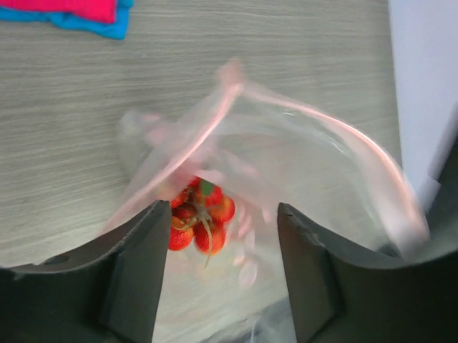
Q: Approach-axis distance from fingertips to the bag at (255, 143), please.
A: 255 millimetres
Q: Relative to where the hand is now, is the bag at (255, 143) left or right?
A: Right
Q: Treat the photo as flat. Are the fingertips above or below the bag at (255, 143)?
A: Below
